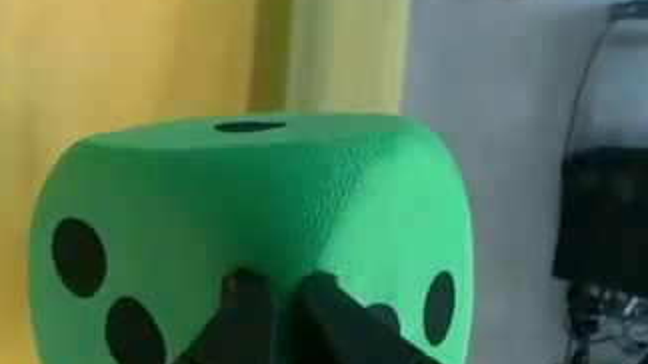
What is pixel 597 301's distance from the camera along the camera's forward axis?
8.370 feet

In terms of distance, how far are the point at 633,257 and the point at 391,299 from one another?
7.722 ft

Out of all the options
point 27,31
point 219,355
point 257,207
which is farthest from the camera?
point 27,31

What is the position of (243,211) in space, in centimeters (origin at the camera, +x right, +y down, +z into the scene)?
(-1.4, 0.5, 10.9)

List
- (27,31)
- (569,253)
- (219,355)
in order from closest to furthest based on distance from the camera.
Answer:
1. (219,355)
2. (27,31)
3. (569,253)

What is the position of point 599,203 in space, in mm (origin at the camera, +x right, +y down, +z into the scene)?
(923, 74, 2352)

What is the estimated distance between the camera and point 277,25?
25.6 cm

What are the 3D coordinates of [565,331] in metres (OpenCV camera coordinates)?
(0.915, 0.575, 2.627)

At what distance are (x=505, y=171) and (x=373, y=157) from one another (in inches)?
85.02

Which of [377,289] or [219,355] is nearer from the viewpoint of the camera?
[219,355]

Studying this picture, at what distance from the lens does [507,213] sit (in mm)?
2232

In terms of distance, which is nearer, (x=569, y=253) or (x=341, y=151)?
(x=341, y=151)

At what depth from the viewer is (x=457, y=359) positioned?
0.474 ft

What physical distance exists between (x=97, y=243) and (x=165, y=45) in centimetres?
12.2

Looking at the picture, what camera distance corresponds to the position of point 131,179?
0.389 feet

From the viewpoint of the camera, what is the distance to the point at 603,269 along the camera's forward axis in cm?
231.7

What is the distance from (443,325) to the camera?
13.9 centimetres

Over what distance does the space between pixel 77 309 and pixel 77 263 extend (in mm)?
10

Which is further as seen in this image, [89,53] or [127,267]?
[89,53]

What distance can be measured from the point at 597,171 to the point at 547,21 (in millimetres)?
540

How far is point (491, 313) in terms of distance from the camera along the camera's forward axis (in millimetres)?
2206

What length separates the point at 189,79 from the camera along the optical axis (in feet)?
0.782

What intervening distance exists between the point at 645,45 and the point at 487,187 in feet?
4.196
